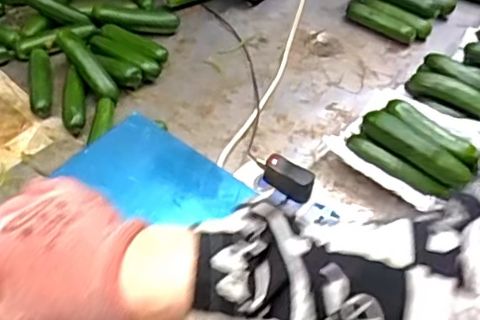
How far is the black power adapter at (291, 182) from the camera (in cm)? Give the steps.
Endpoints: (263, 166), (312, 192)
Actual span: about 6.0 cm
Span in pixels = sqrt((312 - 263)^2 + (192 - 166)^2) = 55 px
Focal length: about 590 px
Depth = focal length * actual span / span in pixels = 590 * 6.0 / 55 = 64.4 cm
